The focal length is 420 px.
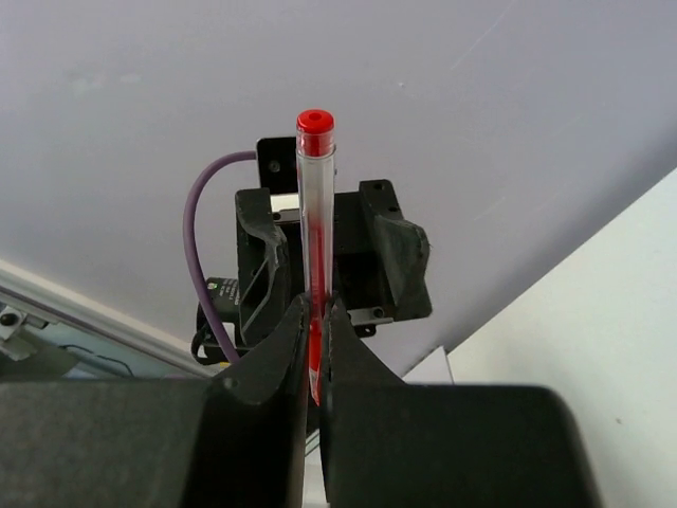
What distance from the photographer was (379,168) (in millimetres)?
599

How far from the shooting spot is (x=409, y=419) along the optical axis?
0.032 meters

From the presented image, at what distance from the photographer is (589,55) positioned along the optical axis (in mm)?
509

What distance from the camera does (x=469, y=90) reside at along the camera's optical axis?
1.759 feet

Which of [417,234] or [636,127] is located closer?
[417,234]

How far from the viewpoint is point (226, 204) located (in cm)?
63.4

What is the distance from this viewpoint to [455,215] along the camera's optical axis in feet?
2.094

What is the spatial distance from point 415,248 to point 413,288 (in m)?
0.028

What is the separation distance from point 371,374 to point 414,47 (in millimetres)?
522

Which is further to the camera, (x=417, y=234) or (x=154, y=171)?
(x=154, y=171)

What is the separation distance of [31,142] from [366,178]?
484mm

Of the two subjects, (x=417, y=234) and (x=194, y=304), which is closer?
(x=417, y=234)

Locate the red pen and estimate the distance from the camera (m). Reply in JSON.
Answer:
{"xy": [313, 213], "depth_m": 0.109}

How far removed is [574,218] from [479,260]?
0.155 meters

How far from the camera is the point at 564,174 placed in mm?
596

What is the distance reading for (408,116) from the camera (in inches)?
21.92

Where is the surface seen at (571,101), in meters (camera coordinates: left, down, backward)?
(-0.307, -0.209, -0.540)

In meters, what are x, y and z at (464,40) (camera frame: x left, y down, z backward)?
(-0.155, -0.269, -0.503)
